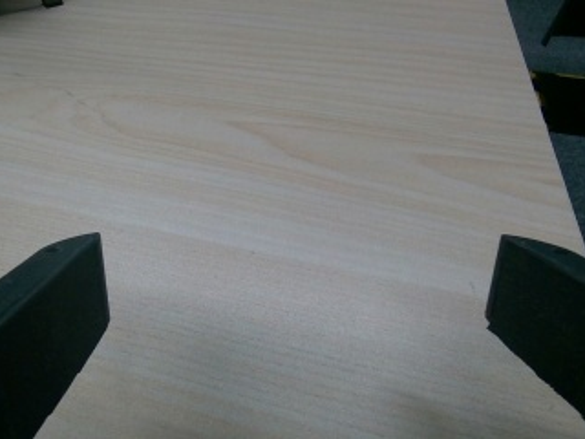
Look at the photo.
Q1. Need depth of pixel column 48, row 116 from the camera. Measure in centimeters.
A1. Approx. 22 centimeters

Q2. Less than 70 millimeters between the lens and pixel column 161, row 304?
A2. Nope

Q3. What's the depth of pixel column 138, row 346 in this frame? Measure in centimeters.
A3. Approx. 14 centimeters

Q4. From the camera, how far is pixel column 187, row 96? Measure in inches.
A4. Approx. 9 inches

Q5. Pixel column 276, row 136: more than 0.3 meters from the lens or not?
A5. Nope

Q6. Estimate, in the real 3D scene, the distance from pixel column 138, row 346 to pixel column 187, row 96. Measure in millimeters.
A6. Approx. 158 millimeters

